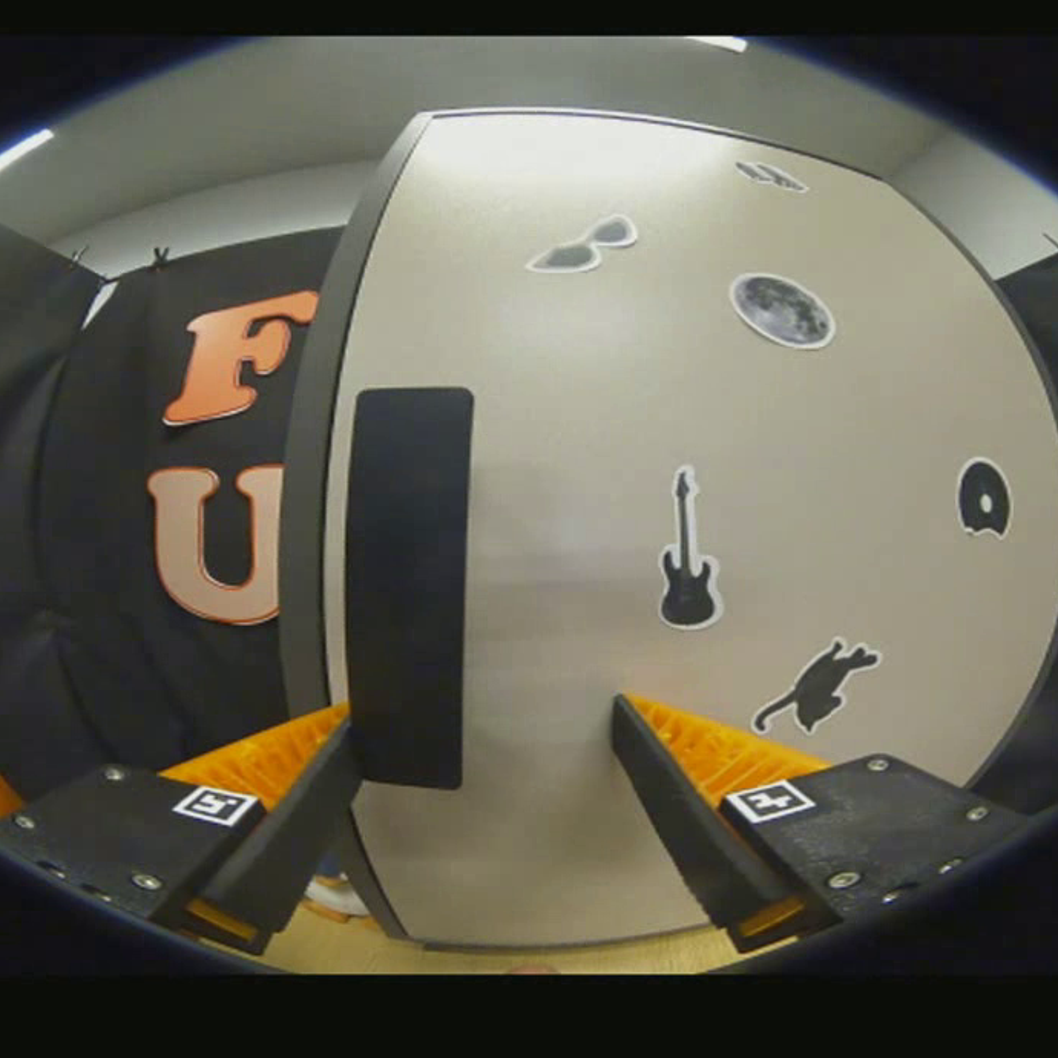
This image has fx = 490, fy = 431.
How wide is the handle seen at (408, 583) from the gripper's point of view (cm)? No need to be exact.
3 centimetres wide.

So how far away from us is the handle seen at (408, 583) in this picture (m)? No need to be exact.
It's 0.13 metres away.

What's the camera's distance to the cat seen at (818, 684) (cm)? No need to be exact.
That's 16 centimetres.

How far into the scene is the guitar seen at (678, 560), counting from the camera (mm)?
Somewhere near 167 millimetres.

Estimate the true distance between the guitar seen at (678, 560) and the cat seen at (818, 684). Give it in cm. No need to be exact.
Approximately 9 centimetres.

